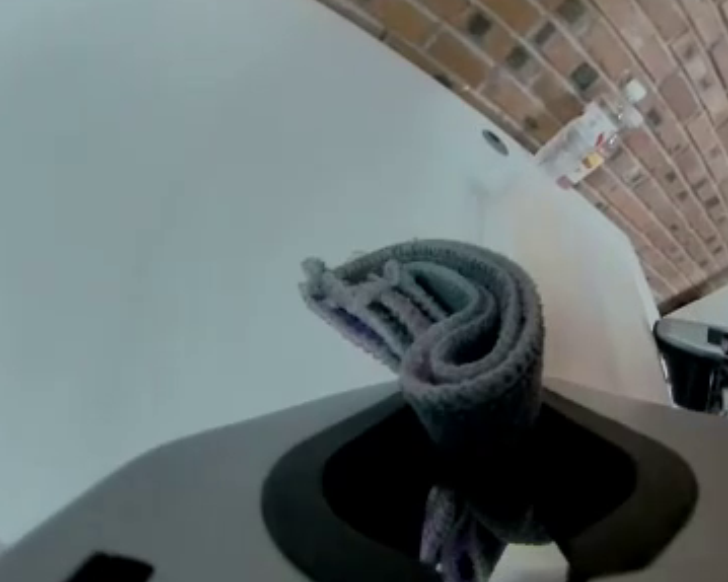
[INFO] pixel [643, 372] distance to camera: 0.34 m
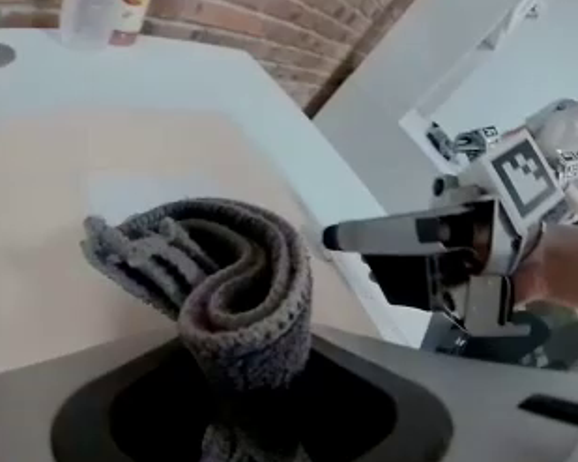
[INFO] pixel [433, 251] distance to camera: 0.20 m
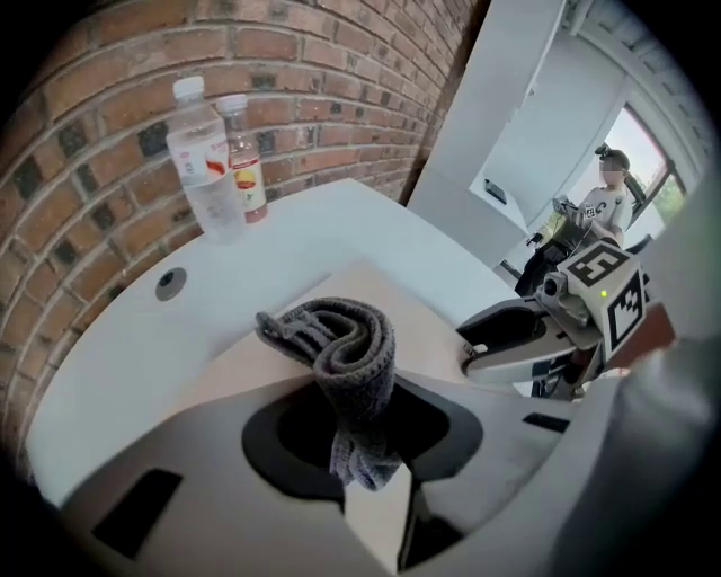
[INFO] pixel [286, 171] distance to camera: 0.31 m
